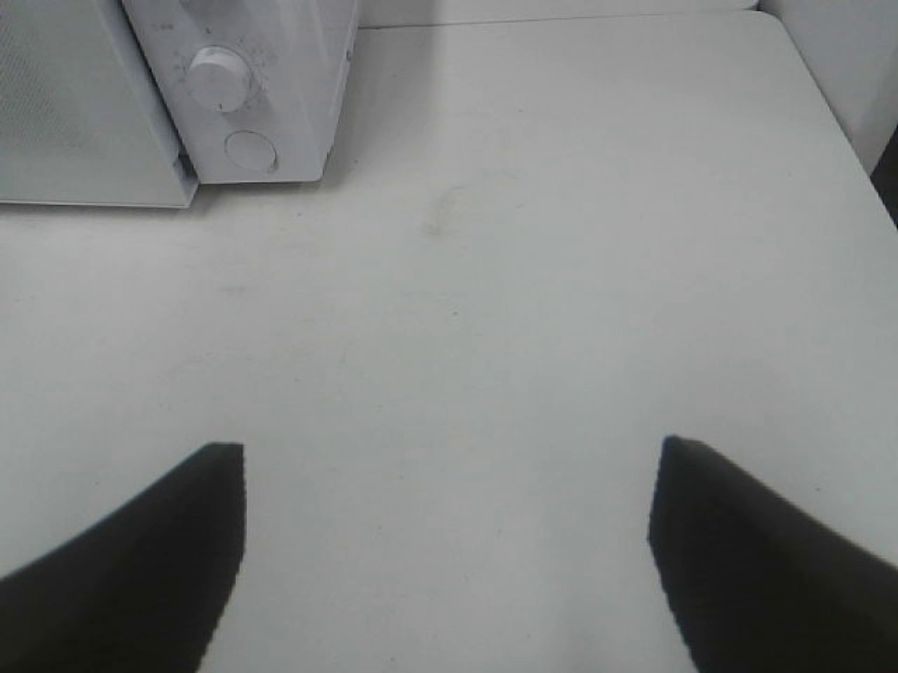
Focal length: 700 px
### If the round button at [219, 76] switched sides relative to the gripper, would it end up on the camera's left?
no

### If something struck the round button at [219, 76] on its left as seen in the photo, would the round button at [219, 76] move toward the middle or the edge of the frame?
the middle

